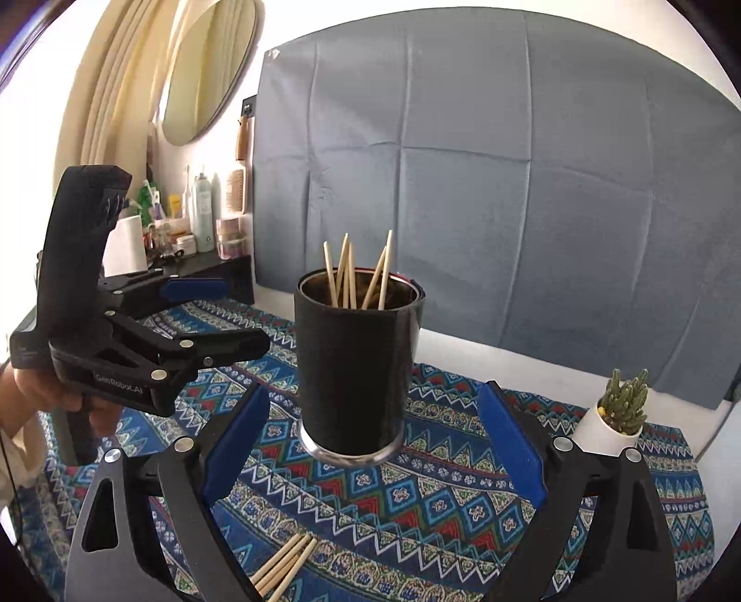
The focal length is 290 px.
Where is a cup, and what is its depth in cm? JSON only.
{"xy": [356, 356], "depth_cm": 20.5}
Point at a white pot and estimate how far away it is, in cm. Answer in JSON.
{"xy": [593, 435], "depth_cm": 20.2}
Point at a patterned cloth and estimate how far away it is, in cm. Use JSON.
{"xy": [428, 525], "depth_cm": 18.4}
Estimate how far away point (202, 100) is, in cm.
58.6
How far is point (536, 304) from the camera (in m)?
0.393
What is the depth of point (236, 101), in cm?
54.4
